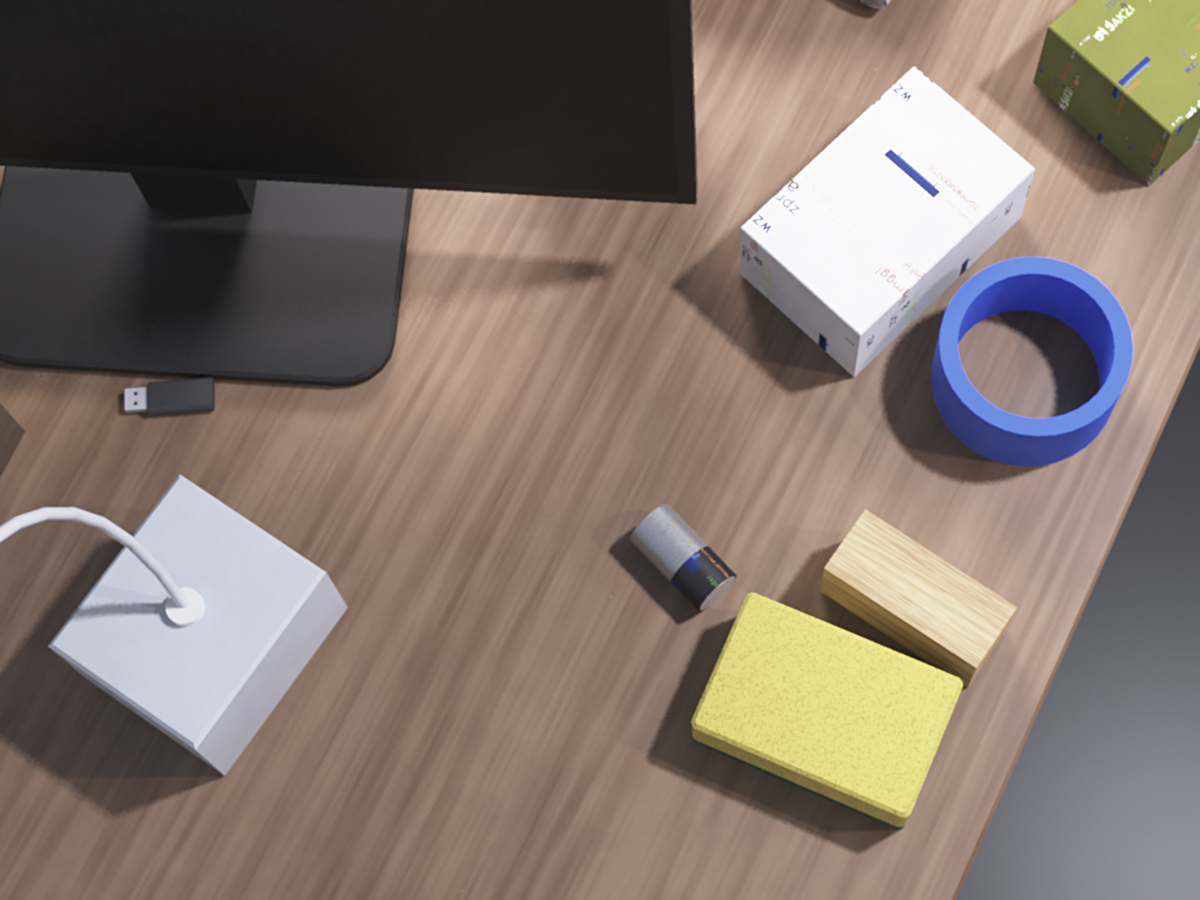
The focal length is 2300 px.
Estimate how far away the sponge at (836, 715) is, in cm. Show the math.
Actual size ≈ 11.0 cm
Endpoints: (716, 665), (933, 756)
Size in the image = √((933 - 716)² + (756 - 665)²) = 235 px
Depth = focal length · actual size / size in the image = 2300 · 11.0 / 235 = 107.7 cm
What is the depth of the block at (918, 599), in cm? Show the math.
Actual size ≈ 8.7 cm
Endpoints: (839, 547), (993, 648)
Size in the image = √((993 - 839)² + (648 - 547)²) = 184 px
Depth = focal length · actual size / size in the image = 2300 · 8.7 / 184 = 108.8 cm
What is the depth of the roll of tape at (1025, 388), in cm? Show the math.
Actual size ≈ 10.3 cm
Endpoints: (1007, 463), (1057, 260)
Size in the image = √((1057 - 1007)² + (463 - 260)²) = 209 px
Depth = focal length · actual size / size in the image = 2300 · 10.3 / 209 = 113.3 cm
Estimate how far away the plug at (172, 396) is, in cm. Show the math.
Actual size ≈ 4.6 cm
Endpoints: (125, 401), (214, 393)
Size in the image = √((214 - 125)² + (401 - 393)²) = 89 px
Depth = focal length · actual size / size in the image = 2300 · 4.6 / 89 = 118.9 cm
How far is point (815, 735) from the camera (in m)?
1.08
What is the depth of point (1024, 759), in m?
2.01
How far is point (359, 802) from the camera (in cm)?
111.6
